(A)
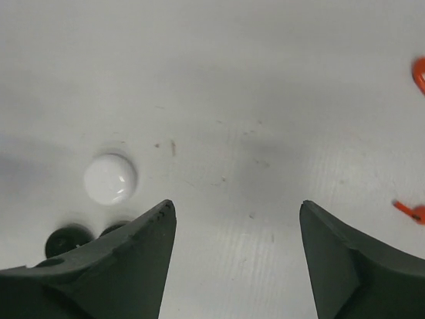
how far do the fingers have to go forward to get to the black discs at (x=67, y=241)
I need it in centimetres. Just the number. 5
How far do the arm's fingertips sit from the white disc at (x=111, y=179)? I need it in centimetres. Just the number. 18
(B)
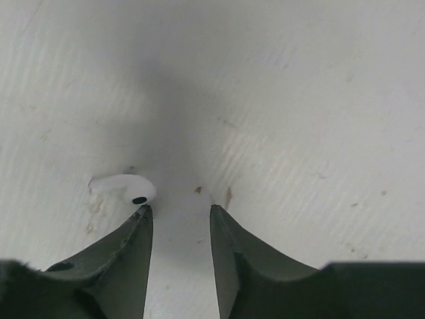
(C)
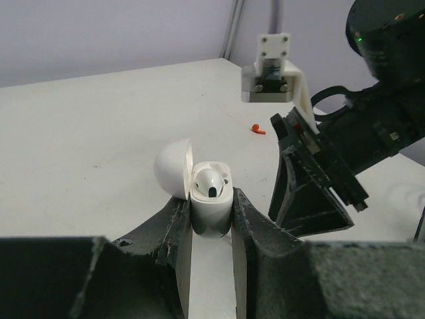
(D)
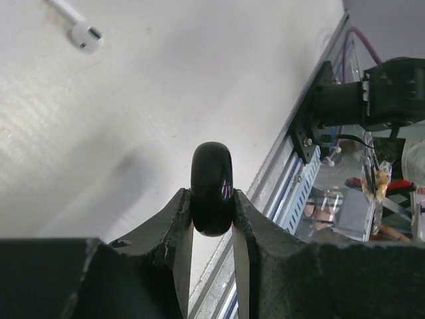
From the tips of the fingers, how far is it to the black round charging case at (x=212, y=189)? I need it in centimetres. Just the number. 3
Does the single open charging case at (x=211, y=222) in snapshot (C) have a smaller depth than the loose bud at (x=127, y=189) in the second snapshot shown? yes
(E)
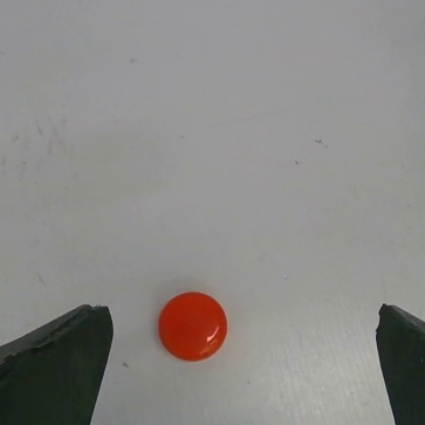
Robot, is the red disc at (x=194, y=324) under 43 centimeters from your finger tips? yes
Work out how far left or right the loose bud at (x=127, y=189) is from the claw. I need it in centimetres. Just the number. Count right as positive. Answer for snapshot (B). -3
